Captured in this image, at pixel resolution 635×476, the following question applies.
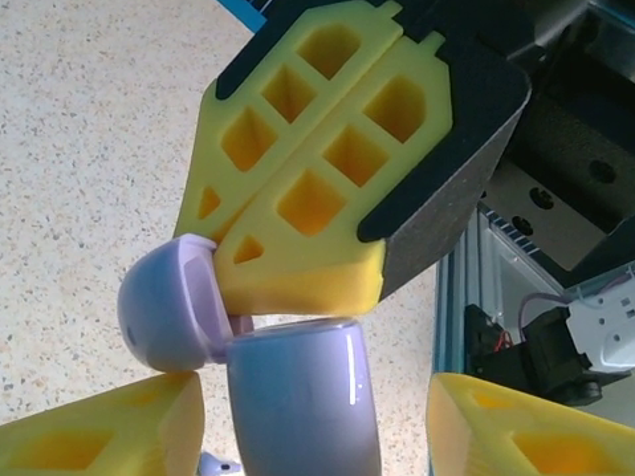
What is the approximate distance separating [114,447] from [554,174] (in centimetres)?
10.9

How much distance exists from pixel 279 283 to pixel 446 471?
0.041m

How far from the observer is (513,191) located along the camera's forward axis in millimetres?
133

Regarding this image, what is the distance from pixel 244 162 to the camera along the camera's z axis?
0.355 ft

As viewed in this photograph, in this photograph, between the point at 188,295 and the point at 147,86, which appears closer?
the point at 188,295

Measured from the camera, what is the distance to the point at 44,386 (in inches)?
11.81

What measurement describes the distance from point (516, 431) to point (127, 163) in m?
0.393

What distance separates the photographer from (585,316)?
19.32 inches

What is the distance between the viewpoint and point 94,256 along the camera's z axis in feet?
1.170

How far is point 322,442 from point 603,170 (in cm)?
8.6

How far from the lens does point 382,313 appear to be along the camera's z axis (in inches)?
21.17

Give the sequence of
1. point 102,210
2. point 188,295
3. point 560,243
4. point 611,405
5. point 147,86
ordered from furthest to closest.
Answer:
1. point 611,405
2. point 147,86
3. point 102,210
4. point 560,243
5. point 188,295

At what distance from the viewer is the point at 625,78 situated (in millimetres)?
101

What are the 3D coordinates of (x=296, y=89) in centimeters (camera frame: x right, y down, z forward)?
(-0.4, -3.0, 10.1)

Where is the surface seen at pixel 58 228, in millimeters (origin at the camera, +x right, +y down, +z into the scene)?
(-177, -6, 348)

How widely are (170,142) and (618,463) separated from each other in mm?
435

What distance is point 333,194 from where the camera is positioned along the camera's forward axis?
0.093 m

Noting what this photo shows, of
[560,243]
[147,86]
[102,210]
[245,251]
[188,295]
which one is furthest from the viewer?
[147,86]

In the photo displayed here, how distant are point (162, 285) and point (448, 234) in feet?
0.217

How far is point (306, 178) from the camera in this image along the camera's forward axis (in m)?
0.096

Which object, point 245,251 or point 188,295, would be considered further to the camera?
point 245,251

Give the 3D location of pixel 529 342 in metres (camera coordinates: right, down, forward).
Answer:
(0.220, 0.108, 0.543)
